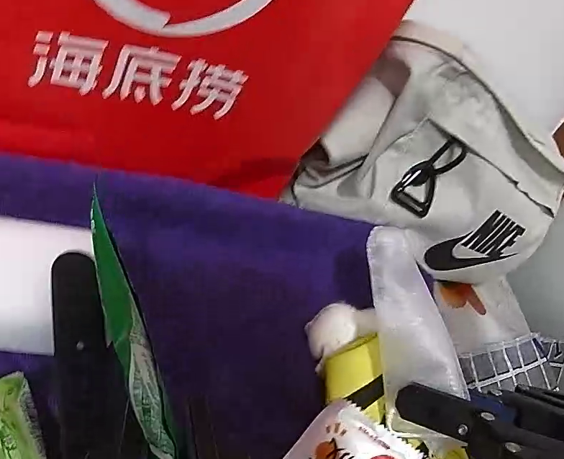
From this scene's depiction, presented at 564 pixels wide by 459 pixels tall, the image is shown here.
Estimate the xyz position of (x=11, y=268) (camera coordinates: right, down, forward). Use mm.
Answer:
(-101, 13, 145)

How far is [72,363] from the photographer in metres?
0.139

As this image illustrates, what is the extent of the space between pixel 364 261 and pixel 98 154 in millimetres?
182

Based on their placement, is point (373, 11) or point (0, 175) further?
point (373, 11)

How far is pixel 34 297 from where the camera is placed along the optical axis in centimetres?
14.4

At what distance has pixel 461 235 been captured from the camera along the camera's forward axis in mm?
335

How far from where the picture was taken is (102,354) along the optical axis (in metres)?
0.146

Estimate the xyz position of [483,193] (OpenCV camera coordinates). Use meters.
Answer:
(0.158, -0.032, 0.319)

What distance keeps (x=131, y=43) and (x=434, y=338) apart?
0.189 m

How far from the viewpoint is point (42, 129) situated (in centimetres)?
18.1

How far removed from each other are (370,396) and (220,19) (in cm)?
19.0

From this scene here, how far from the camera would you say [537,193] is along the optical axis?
0.377m

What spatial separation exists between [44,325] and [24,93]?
0.102m

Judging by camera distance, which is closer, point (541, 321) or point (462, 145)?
point (462, 145)

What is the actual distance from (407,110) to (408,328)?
0.476 ft

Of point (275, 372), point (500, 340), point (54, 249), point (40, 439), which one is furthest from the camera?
point (500, 340)

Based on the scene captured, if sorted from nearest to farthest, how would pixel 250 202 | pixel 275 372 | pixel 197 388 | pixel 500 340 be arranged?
pixel 197 388, pixel 275 372, pixel 250 202, pixel 500 340

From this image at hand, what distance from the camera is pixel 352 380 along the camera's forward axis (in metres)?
0.216

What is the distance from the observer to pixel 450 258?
1.162ft

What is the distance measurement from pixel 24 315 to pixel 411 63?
25.4 cm

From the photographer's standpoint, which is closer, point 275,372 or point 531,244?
point 275,372

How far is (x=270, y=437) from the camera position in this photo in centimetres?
19.6

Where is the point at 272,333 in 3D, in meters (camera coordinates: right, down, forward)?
(-0.005, 0.056, 0.238)
